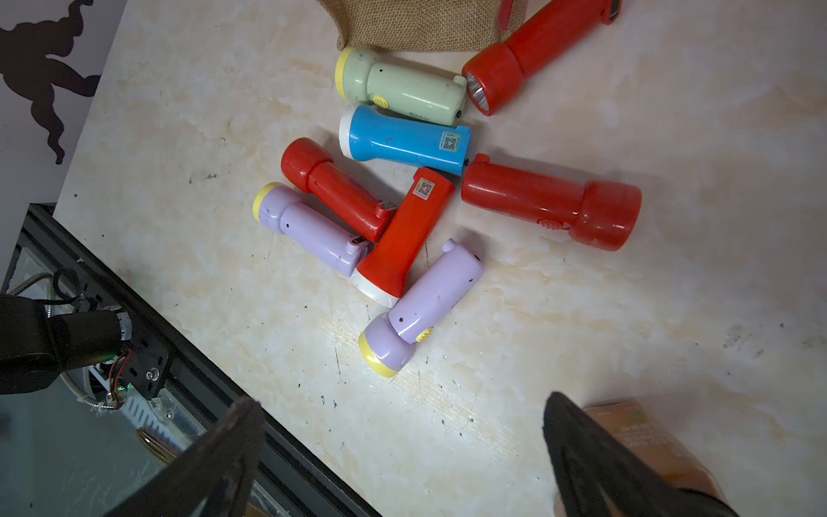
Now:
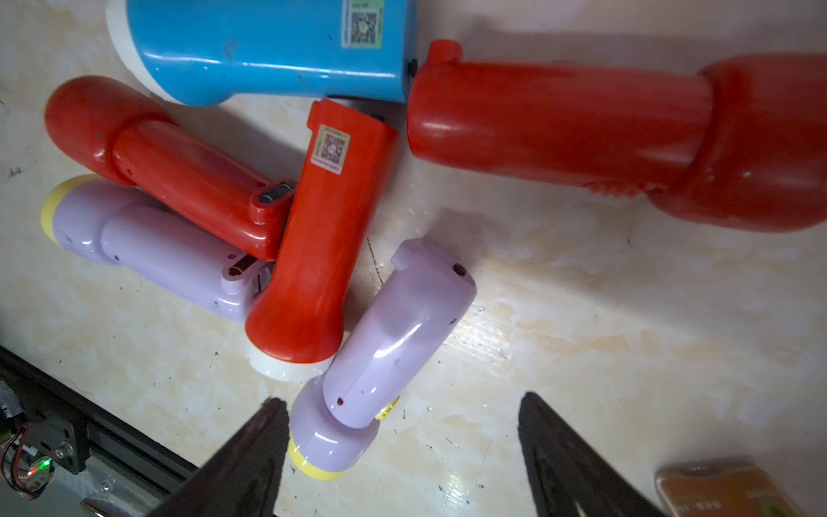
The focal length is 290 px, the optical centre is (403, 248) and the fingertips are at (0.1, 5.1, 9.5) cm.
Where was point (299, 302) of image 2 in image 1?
[390, 259]
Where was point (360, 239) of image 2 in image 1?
[426, 237]
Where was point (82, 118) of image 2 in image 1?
[300, 156]
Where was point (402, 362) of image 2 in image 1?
[441, 297]
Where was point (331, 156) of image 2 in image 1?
[423, 191]
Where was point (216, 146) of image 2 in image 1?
[356, 180]
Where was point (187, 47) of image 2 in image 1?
[370, 136]
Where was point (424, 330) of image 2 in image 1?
[456, 281]
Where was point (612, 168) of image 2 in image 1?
[548, 214]
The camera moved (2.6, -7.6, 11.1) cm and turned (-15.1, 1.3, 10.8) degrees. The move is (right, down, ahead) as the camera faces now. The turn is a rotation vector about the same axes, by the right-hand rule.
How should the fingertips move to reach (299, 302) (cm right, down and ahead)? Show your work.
Same point in image 1: (390, 259)
Lens distortion: small
With the camera's turn undone = (390, 259) rotated by (15.1, -1.3, -10.8) degrees = (378, 185)
Disparity in y = 185 - 302 = -117 px
Pixels from centre = 185 - 248 = -63 px
Depth = (focal length · move down - pixels from centre · move ahead) / disparity = (290 · (-7.6) - (-63) · 11.1) / (-117) = (-2204 - (-699.3)) / (-117) = -1504.7 / (-117) = 12.9 cm
Right of the camera ≈ -4.6 cm
Down from the camera ≈ 2.2 cm
From the fingertips = (right, down, depth) - fingertips = (-4.6, 2.2, 12.9) - (0.1, 5.1, 9.5) = (-4.7, -2.9, 3.4) cm
Between the fingers? no
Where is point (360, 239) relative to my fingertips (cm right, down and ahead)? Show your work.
Same point in image 1: (426, 237)
Lens distortion: small
With the camera's turn undone = (426, 237) rotated by (15.1, -1.3, -10.8) degrees = (410, 155)
Disparity in y = 155 - 239 = -84 px
Pixels from centre = 155 - 248 = -93 px
Depth = (focal length · move down - pixels from centre · move ahead) / disparity = (290 · (-7.6) - (-93) · 11.1) / (-84) = (-2204 - (-1032.3)) / (-84) = -1171.7 / (-84) = 13.9 cm
Right of the camera = (x - centre x) · depth / focal length = (360 - 403) · 13.9 / 290 = -2.1 cm
Down from the camera = (y - centre y) · depth / focal length = (239 - 248) · 13.9 / 290 = -0.4 cm
From the fingertips = (right, down, depth) - fingertips = (-2.1, -0.4, 13.9) - (0.1, 5.1, 9.5) = (-2.2, -5.5, 4.4) cm
Between the fingers? no
